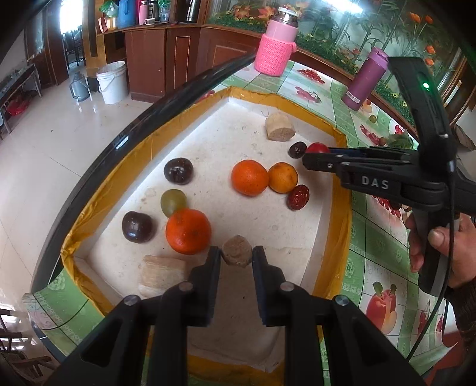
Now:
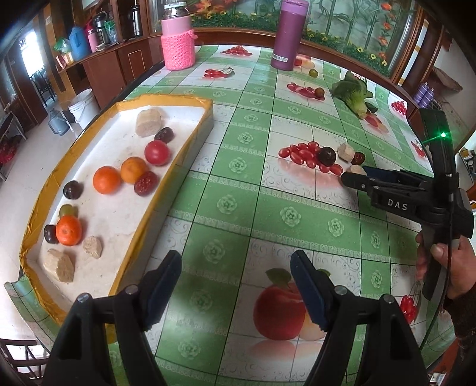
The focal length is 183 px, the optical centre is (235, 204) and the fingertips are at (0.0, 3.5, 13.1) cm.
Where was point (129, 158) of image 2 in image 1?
[284, 163]
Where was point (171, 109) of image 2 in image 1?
[298, 123]
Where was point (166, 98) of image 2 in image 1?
[297, 110]
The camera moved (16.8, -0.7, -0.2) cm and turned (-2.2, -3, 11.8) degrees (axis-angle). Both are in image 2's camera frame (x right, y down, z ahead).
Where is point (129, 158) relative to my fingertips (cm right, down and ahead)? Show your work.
In image 1: (284, 163)
Lens distortion: too large to triangulate
Depth by eye ≈ 17.7 cm
Right of the camera ≈ -11.9 cm
Down from the camera ≈ -5.2 cm
From the fingertips = (right, down, depth) - fingertips = (-11.9, -5.2, 17.7) - (0.0, 3.5, 13.1) = (-11.9, -8.7, 4.6) cm
Between the fingers? no
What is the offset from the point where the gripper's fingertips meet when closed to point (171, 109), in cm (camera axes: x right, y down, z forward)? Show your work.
In image 1: (298, 123)
Lens distortion: too large to triangulate
Depth by eye ≈ 22.8 cm
Right of the camera ≈ -9.3 cm
Down from the camera ≈ -13.8 cm
From the fingertips = (right, down, depth) - fingertips = (-9.3, -13.8, 22.8) - (0.0, 3.5, 13.1) = (-9.3, -17.3, 9.7) cm
Between the fingers? no
